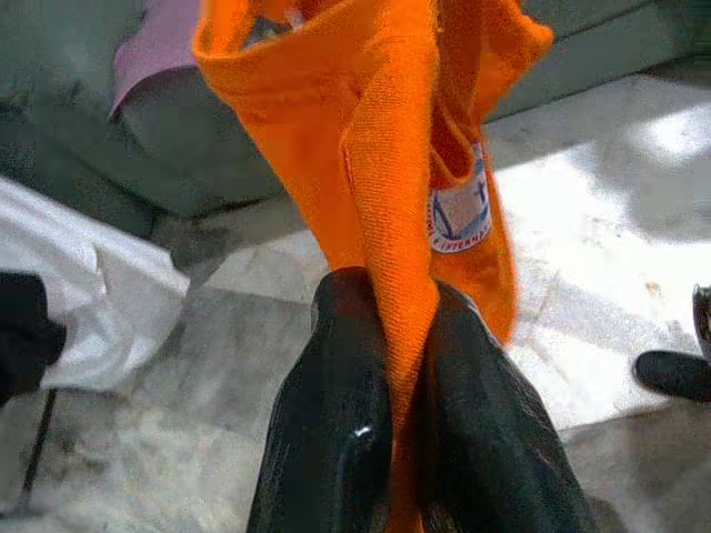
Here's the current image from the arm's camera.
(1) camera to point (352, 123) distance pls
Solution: approx. 8 cm
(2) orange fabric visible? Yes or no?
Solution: yes
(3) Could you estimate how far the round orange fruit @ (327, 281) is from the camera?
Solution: no round orange fruit in this image
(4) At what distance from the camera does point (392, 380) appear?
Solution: approx. 7 cm
